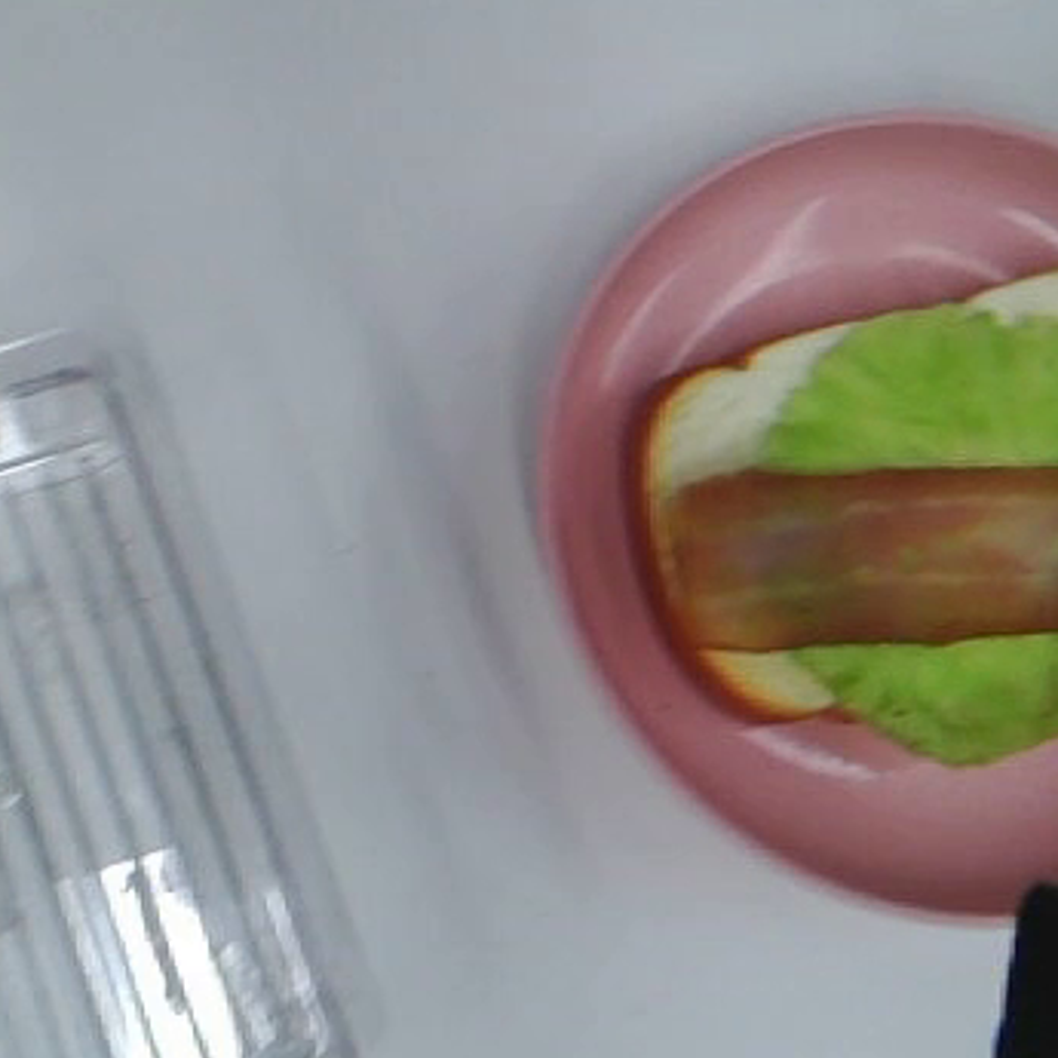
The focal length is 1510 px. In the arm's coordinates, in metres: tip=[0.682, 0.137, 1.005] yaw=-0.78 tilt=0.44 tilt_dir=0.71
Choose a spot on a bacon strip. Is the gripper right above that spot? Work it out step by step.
Bacon strip: at (930, 556)
Spot straight below the gripper: (334, 804)
Gap right in the picture: about 0.148 m
Gap up in the picture: about 0.065 m
Picture right, in the arm's axes = (cos(yaw), sin(yaw)) = (cos(-0.78), sin(-0.78)) = (0.711, -0.703)
Picture up, in the arm's axes = (-sin(yaw), cos(yaw)) = (0.703, 0.711)
Move = gap right * picture right + gap up * picture up = 0.148 * (0.711, -0.703) + 0.065 * (0.703, 0.711) = (0.151, -0.058) m
New position = tip + move = (0.682, 0.137) + (0.151, -0.058) = (0.833, 0.079) m
Distance to move = sqrt(0.151^2 + (-0.058)^2) = 0.162 m
Lined up (within 0.02 m)? 0.162 >= 0.02, so no
